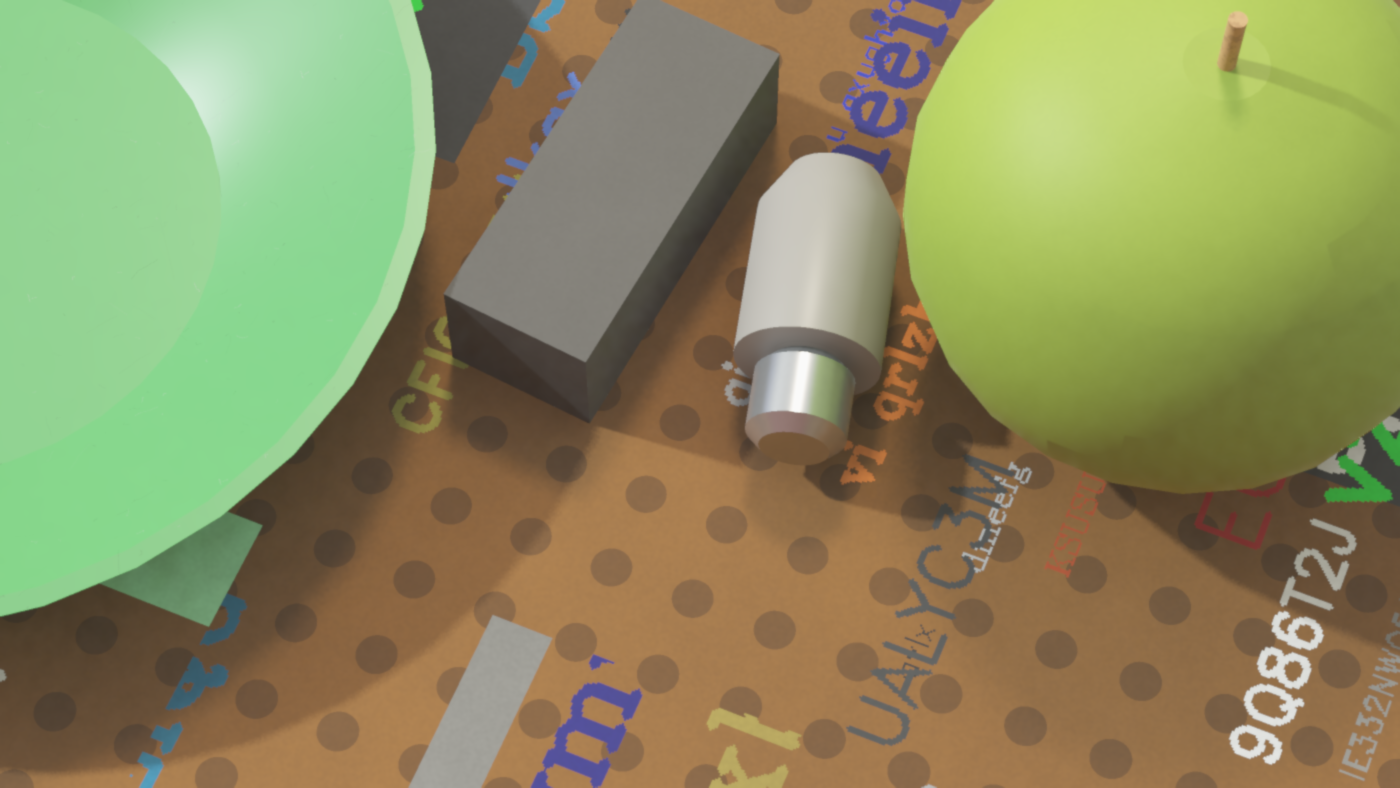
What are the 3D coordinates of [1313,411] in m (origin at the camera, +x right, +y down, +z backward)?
(0.081, 0.002, -0.440)

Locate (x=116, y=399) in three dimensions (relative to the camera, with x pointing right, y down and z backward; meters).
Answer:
(-0.085, 0.001, -0.487)

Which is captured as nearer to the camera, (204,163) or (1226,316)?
(1226,316)

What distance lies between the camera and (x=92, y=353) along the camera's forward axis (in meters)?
0.491

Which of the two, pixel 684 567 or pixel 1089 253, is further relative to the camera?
pixel 684 567

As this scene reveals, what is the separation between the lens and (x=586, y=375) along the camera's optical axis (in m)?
0.476

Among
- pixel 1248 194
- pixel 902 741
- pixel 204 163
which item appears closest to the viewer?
pixel 1248 194

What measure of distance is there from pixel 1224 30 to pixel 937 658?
10.0 centimetres

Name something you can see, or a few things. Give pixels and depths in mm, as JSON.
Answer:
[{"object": "plug", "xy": [816, 304], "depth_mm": 475}]

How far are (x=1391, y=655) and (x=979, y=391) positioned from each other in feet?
0.236

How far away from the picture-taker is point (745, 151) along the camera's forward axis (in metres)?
0.504

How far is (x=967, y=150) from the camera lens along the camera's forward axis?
1.454 feet

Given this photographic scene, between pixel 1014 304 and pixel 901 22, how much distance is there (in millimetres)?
97

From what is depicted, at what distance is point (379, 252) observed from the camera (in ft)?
1.567

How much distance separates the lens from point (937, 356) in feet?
1.625

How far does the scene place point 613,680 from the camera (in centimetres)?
47.1

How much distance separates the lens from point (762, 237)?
0.485 metres

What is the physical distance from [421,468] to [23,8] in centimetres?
10.1
